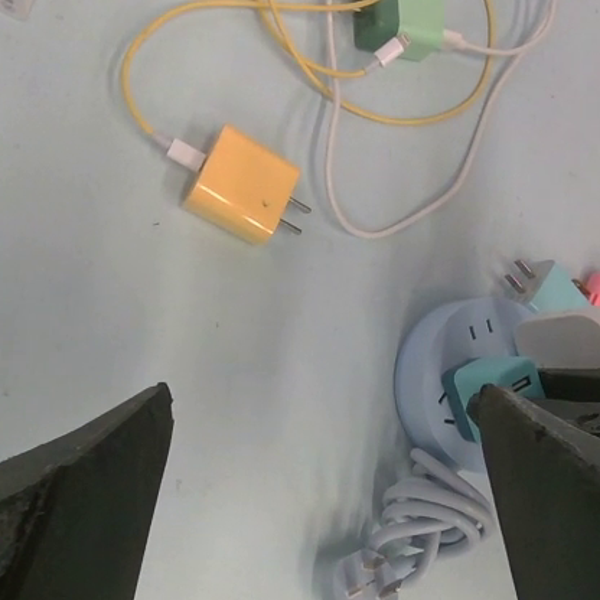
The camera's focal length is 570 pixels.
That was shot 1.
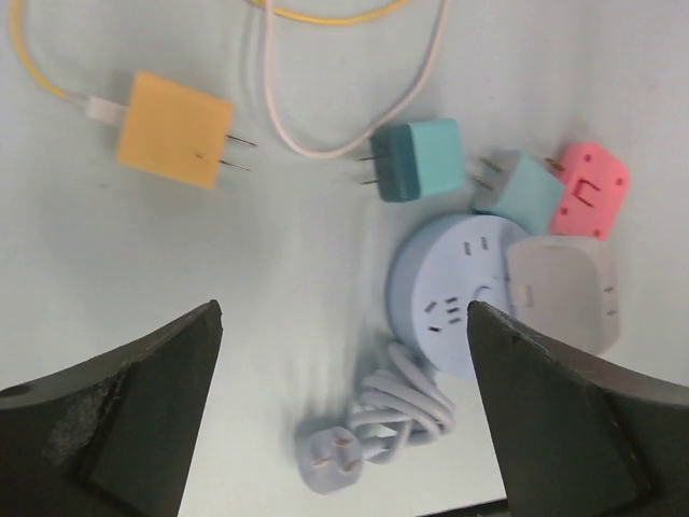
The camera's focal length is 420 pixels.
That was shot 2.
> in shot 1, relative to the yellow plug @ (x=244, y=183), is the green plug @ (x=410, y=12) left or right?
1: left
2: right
2
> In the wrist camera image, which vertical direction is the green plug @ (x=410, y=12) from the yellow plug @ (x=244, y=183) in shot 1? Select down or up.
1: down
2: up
2
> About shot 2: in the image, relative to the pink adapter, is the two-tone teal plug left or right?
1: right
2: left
2
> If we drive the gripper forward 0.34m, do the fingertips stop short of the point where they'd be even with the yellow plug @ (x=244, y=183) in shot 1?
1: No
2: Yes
1
